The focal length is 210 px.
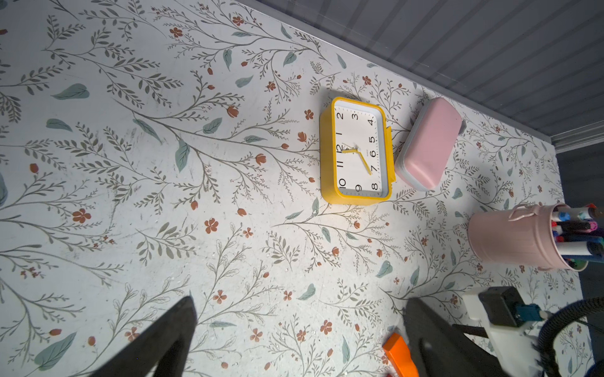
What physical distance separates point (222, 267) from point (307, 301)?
118 mm

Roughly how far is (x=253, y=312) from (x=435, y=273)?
303 mm

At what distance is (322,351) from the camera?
27.5 centimetres

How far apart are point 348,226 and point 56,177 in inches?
13.76

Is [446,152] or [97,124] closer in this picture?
[97,124]

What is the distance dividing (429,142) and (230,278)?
0.362 metres

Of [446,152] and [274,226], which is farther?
[446,152]

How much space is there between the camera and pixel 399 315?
0.321 metres

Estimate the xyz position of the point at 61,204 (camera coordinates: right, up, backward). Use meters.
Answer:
(-0.249, -0.015, -0.219)

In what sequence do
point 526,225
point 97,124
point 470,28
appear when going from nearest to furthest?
point 97,124
point 526,225
point 470,28

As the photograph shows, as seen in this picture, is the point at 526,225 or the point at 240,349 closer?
the point at 240,349

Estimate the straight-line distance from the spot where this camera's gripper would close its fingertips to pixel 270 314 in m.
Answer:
0.198

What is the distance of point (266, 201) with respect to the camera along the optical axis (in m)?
0.289

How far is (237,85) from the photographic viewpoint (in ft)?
1.010

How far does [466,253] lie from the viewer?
0.393 m

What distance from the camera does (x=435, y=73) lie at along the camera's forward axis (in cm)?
46.9

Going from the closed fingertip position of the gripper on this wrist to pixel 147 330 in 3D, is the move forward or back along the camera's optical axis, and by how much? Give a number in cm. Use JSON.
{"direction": "back", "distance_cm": 2.2}

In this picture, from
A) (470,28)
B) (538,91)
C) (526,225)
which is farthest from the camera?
(538,91)

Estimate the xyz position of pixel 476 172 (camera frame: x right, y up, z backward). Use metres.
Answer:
(0.371, 0.031, -0.449)

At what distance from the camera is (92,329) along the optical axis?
209 mm

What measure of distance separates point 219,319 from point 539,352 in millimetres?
328

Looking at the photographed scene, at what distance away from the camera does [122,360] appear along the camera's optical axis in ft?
0.203

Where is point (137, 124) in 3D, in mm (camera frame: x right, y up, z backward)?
(-198, 73, -256)

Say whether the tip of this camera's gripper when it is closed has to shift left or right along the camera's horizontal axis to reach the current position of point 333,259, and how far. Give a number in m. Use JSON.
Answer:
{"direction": "right", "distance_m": 0.046}

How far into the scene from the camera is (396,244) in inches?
13.56

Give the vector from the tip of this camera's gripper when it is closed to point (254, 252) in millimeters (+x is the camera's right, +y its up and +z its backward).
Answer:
(-61, -26, -176)

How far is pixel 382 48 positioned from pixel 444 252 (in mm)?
389
